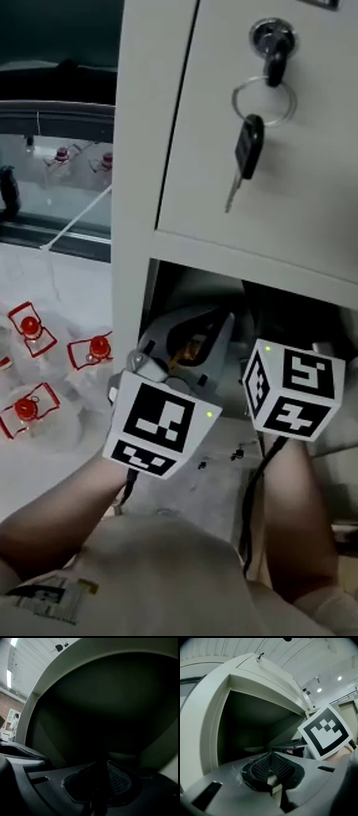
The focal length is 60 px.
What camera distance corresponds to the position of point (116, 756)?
326 mm

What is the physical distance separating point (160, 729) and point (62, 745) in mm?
297

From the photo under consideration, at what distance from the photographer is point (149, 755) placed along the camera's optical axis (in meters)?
0.112

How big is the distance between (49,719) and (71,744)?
0.419 ft

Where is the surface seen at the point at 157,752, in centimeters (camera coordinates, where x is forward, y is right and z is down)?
(7.3, 14.7, 5.6)

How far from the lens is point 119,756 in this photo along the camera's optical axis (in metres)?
0.315

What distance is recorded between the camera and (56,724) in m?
0.200

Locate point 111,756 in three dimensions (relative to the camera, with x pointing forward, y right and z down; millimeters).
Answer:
(342, 137, 186)

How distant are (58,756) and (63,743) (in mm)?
56

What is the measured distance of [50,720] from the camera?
182mm

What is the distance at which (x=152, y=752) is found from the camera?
95 millimetres

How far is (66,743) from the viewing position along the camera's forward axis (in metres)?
0.235

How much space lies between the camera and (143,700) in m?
0.098

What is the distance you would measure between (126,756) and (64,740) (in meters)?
0.344

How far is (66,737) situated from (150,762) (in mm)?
290

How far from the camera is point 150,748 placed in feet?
0.365

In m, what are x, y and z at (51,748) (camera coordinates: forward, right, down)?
(0.190, -0.126, 0.066)
